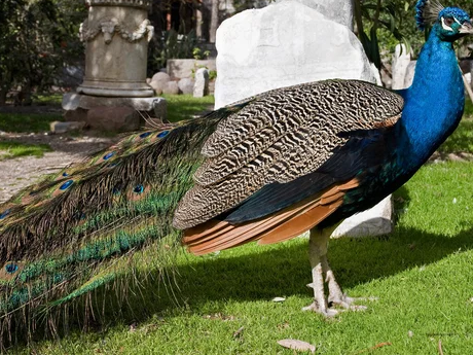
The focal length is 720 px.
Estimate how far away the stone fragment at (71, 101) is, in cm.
955.5
